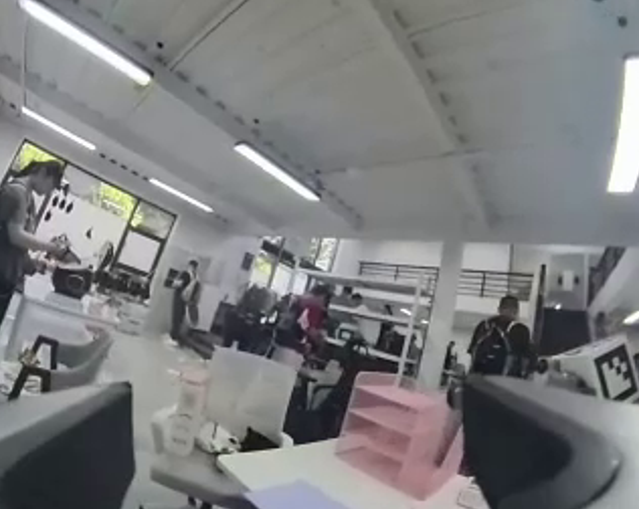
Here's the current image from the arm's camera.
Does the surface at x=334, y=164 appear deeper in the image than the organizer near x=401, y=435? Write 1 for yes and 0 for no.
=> 1
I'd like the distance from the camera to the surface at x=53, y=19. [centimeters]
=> Somewhere near 133 cm.
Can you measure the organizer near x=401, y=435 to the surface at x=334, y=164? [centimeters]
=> The distance is about 299 cm.
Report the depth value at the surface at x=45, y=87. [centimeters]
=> 270 cm, roughly.
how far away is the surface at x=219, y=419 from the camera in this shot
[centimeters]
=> The depth is 138 cm.
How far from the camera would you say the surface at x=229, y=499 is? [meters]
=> Roughly 0.93 m from the viewpoint.
